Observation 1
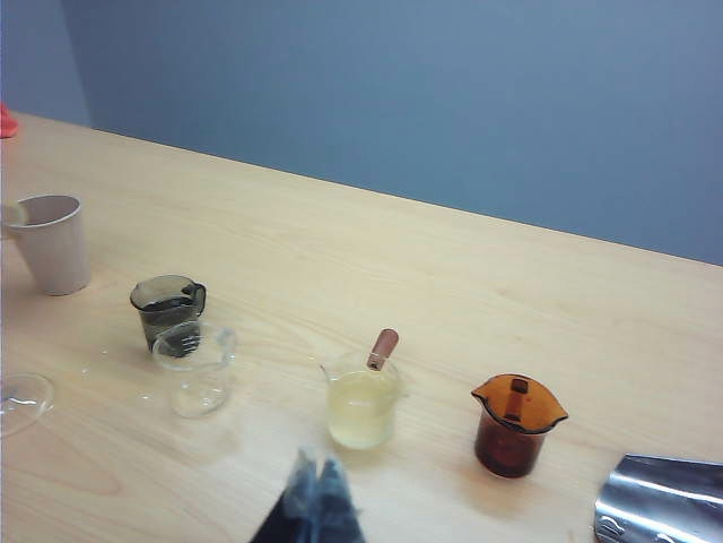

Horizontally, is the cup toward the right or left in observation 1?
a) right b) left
b
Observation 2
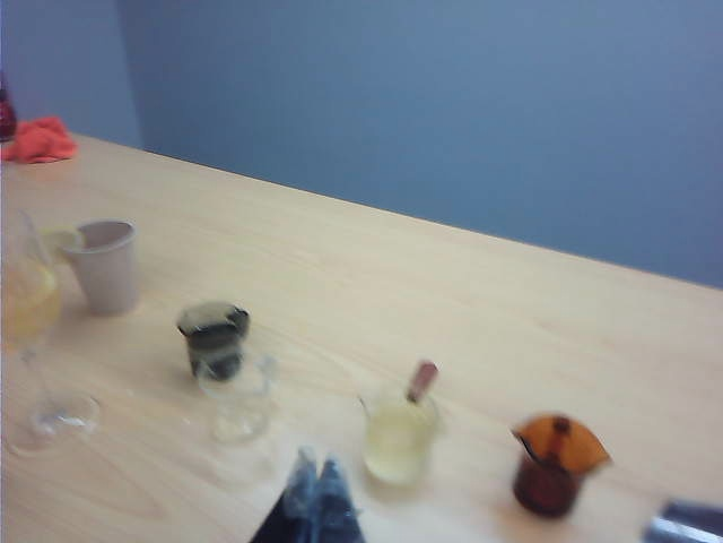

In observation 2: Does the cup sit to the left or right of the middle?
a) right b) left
b
